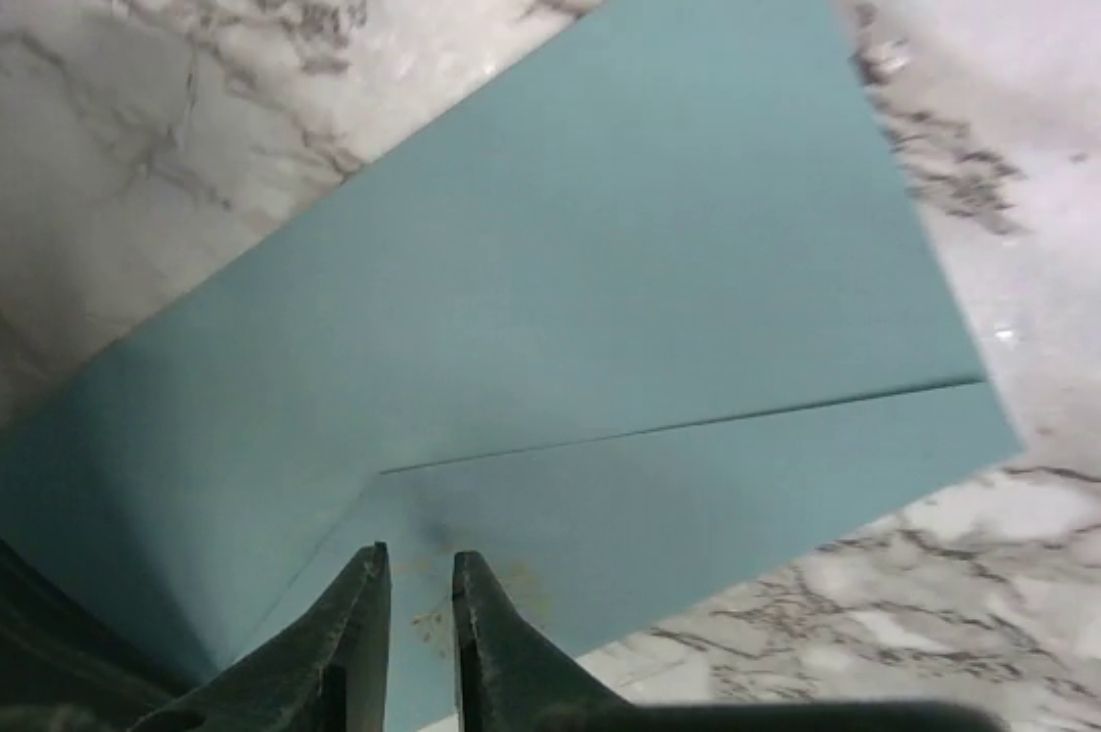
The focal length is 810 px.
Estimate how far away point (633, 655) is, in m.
0.178
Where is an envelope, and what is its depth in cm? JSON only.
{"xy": [625, 336], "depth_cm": 15.4}
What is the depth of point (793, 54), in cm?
13.6
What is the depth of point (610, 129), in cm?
14.2
